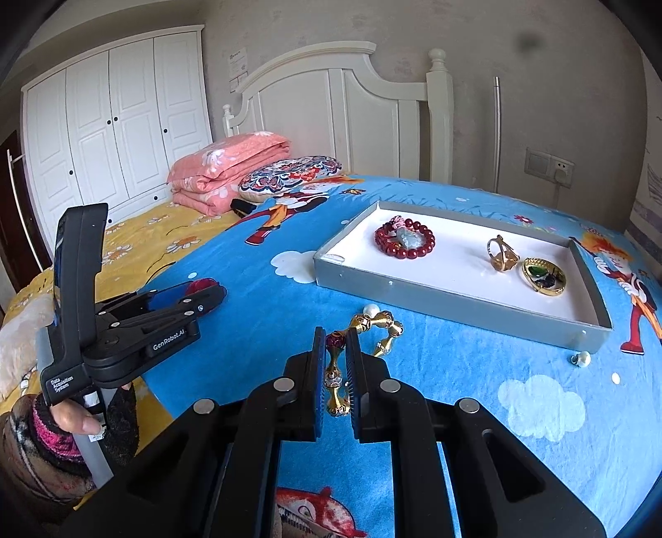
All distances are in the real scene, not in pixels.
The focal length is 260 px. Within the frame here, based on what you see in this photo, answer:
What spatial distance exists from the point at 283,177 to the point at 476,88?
72.0 centimetres

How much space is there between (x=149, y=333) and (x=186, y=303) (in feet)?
0.169

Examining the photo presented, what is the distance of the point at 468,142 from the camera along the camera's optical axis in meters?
0.698

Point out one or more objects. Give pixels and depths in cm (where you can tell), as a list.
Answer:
- gold ring (502, 255)
- green-stone brooch (543, 276): 21.2 cm
- gold beaded bracelet (360, 321)
- red bead bracelet (404, 239)
- grey tray (455, 296): 17.9 cm

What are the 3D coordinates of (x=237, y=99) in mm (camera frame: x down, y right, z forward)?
(-1232, -678, 1406)

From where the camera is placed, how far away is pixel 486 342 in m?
0.172

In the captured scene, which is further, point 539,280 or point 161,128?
point 161,128

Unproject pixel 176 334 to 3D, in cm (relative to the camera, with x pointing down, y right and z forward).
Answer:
(3.9, -10.0, 13.7)

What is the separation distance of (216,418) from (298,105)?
131.7cm

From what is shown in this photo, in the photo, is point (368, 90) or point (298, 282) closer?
point (298, 282)

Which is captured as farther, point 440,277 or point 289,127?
point 289,127

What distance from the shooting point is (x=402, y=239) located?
0.281 meters

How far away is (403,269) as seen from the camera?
0.262 meters

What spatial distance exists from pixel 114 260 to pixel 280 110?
1.089 meters

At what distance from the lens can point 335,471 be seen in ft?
0.368

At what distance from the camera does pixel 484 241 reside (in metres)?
0.284

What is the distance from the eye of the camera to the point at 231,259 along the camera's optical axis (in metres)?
0.322

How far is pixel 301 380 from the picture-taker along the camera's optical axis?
8.2 cm
